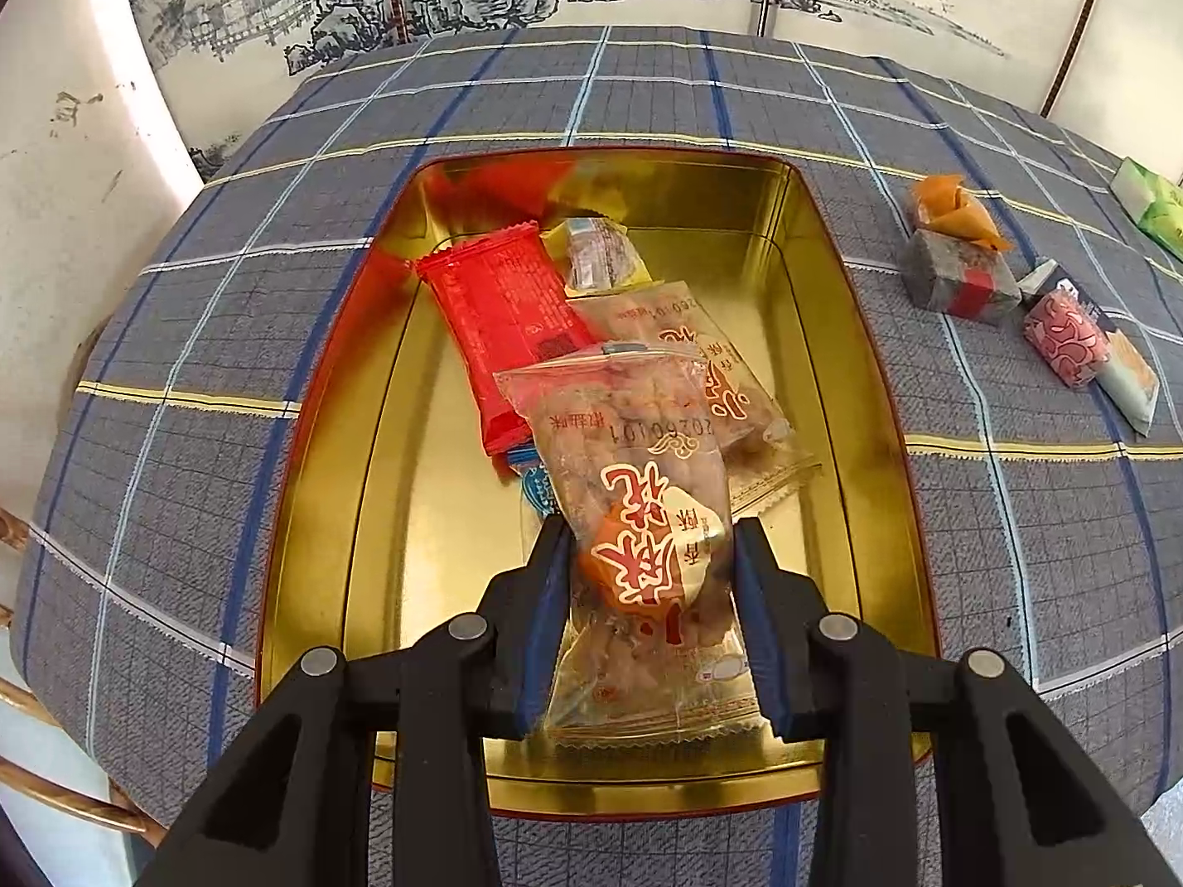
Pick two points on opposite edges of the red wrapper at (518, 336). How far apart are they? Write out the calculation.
True span ≈ 4.7 cm
Edge pixels: (463, 358), (575, 314)
Span in the image = √((575 − 463)² + (358 − 314)²) = 120 px
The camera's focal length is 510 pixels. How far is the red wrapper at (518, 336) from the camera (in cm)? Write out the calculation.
Distance from the camera = focal length × true span ÷ span in the image = 510 × 4.7 ÷ 120 = 20.0 cm
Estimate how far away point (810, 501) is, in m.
0.175
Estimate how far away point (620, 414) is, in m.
0.118
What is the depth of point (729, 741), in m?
0.131
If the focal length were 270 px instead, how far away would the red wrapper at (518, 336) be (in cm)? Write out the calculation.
Distance from the camera = focal length × true span ÷ span in the image = 270 × 4.7 ÷ 120 = 10.6 cm
